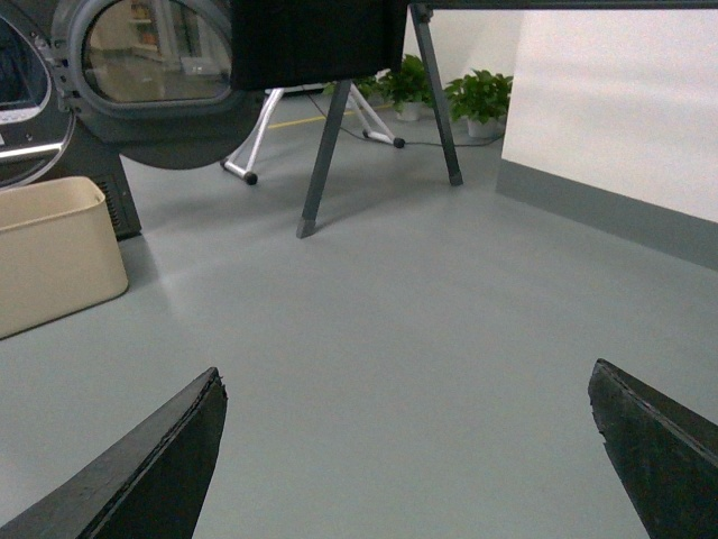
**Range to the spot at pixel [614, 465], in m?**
0.090 m.

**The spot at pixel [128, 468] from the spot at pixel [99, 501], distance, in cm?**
0.6 cm.

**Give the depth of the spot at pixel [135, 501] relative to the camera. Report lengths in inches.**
2.6 in.

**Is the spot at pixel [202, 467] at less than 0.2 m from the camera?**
Yes.

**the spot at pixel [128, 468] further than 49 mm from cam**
Yes.

